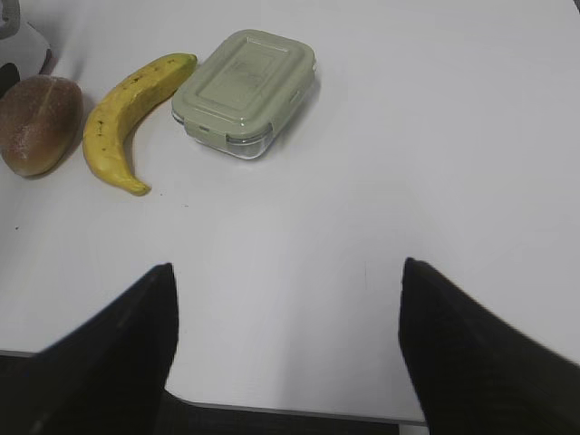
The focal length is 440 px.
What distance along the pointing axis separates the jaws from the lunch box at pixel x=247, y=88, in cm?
32.5 cm.

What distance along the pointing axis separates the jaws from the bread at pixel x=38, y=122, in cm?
31.6 cm.

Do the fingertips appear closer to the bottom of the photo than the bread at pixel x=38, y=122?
Yes.

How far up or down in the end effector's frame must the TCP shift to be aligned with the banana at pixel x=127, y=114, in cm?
3.5 cm down.

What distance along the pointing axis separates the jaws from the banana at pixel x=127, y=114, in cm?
35.4 cm.

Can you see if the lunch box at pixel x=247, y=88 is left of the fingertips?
Yes.

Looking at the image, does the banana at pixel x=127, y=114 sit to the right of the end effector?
No.

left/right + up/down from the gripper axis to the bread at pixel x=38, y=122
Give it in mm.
226 mm left; 33 mm down.

